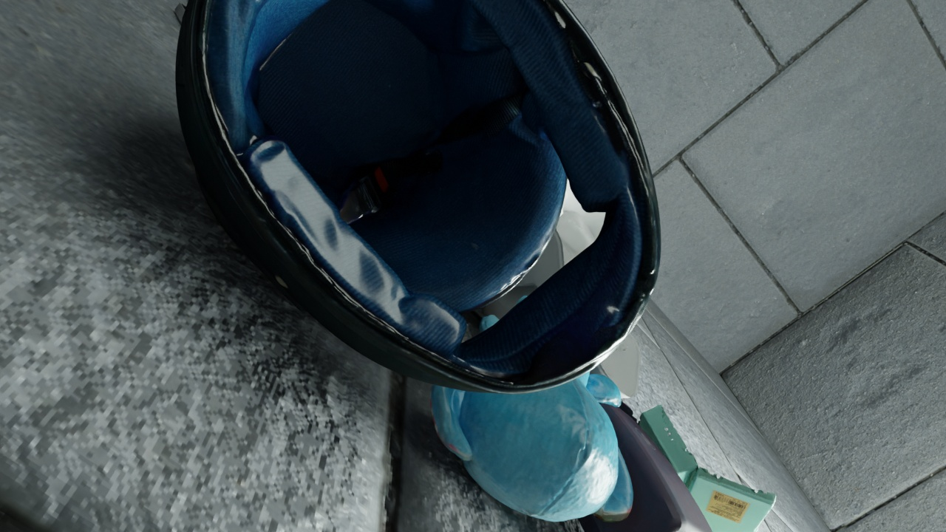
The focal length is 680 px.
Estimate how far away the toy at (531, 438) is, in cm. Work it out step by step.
Opposite edges: (443, 444), (619, 445)
Physical size: about 13.3 cm
Size in pixels = sqrt((619 - 443)^2 + (445 - 444)^2) = 176 px
Distance from the camera = focal length * physical size / size in pixels = 680 * 13.3 / 176 = 51.4 cm
